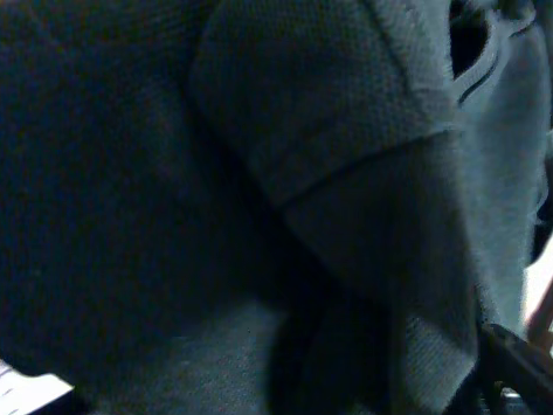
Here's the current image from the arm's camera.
Report the horizontal and vertical correction that brings the gripper in line with the black cloth at x=251, y=167. Give it in centimetres. Tell me briefly.
Answer:
1.7 cm left and 4.4 cm up in the gripper's frame.
